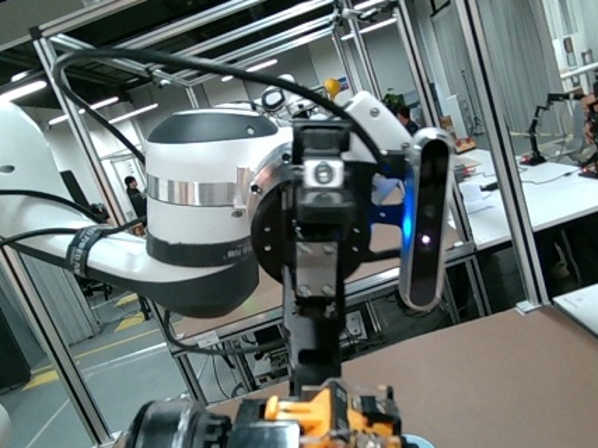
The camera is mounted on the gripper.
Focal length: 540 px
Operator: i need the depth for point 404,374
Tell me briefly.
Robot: Point 404,374 appears at a camera distance of 46.5 in.
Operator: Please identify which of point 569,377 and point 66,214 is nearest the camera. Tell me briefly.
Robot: Of the two, point 569,377 and point 66,214, the one nearest the camera is point 66,214.
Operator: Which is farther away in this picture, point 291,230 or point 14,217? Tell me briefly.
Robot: As for point 291,230 and point 14,217, the farther away is point 14,217.
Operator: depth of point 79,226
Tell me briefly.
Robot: From the viewpoint of this photo, point 79,226 is 18.4 in away.
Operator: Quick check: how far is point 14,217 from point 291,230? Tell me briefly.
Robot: Measured in 3D, the distance from point 14,217 to point 291,230 is 10.7 in.
